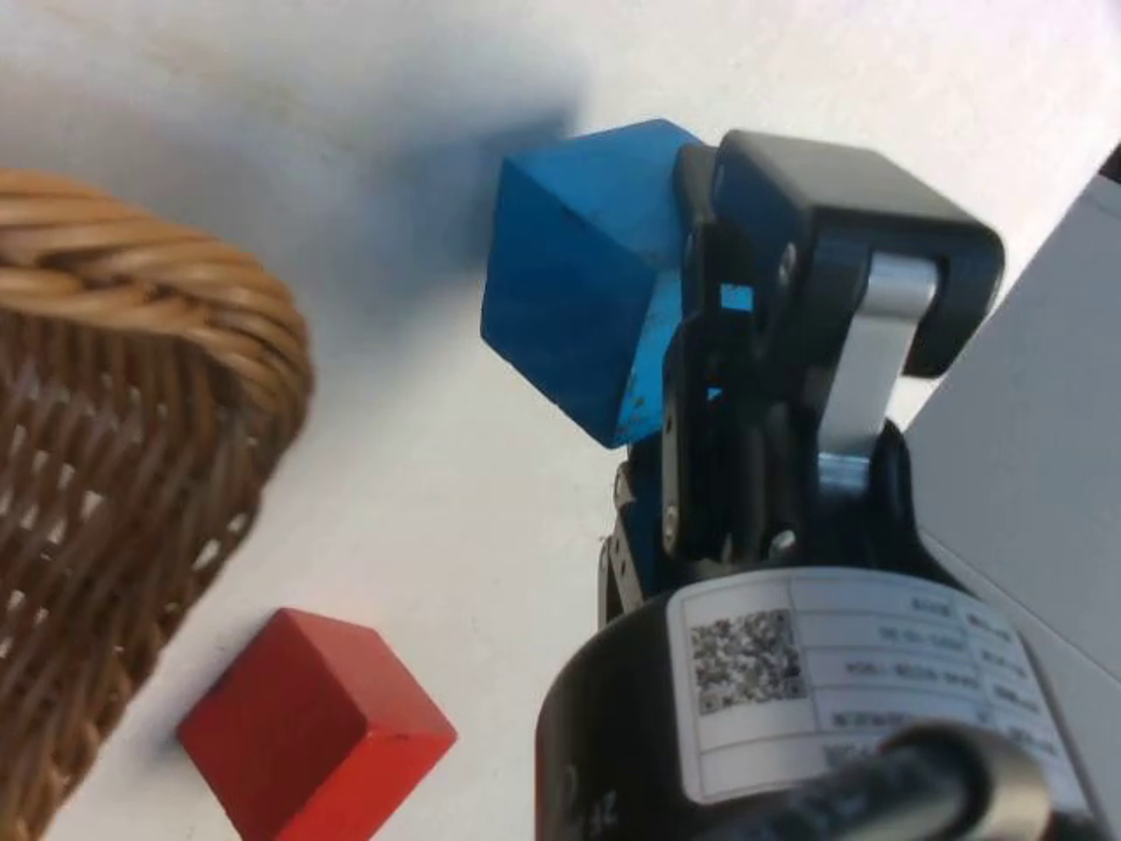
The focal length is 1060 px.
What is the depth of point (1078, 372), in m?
1.16
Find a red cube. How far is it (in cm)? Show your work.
Position in the image: (317, 722)
Edge pixels: (229, 665), (393, 811)
Apparent size = √((393 − 229)² + (811 − 665)²) = 220 px
Physical size ≈ 6.7 cm
Depth = focal length × physical size ÷ apparent size = 1060 × 6.7 ÷ 220 = 32.3 cm
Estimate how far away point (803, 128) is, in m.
0.34
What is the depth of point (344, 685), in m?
0.30
